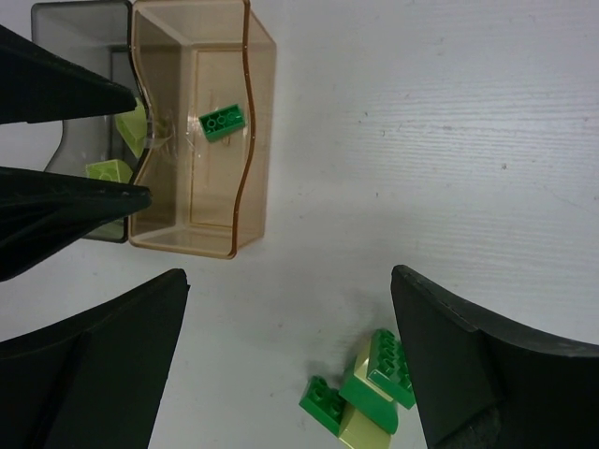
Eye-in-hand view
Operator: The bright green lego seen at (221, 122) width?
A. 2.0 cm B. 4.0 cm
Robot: A.
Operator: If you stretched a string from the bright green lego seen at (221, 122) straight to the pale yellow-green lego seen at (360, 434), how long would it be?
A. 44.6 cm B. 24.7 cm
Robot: B.
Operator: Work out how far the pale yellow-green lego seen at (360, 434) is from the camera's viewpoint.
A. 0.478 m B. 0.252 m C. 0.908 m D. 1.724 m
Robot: B.
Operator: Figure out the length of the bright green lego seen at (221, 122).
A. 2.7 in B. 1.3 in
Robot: B.
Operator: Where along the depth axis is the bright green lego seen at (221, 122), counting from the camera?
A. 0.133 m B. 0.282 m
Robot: B.
